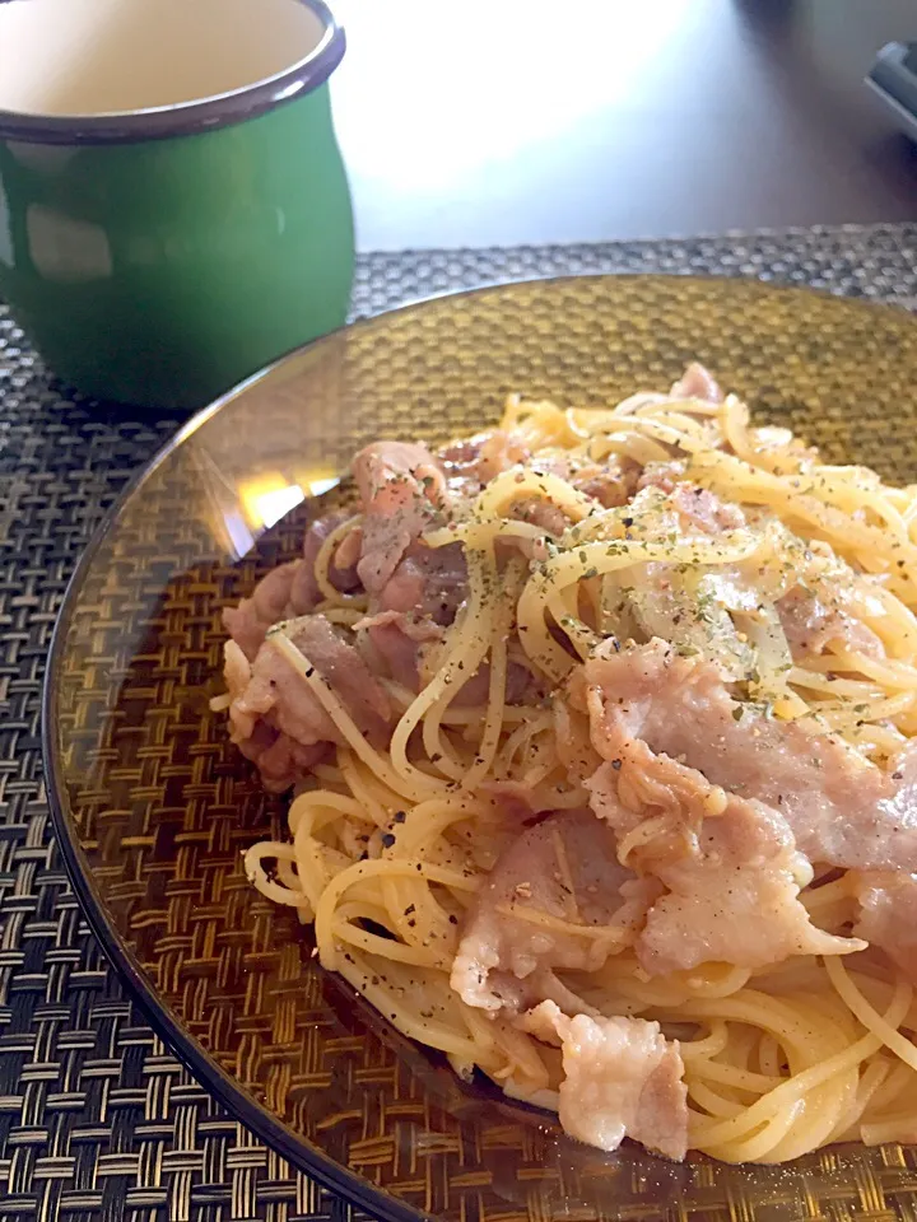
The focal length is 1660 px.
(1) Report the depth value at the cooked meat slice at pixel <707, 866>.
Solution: 31.3 cm
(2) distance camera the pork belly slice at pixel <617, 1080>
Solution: 29.9 cm
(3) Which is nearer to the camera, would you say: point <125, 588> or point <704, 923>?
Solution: Point <704, 923>
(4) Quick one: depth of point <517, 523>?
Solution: 36.0 cm
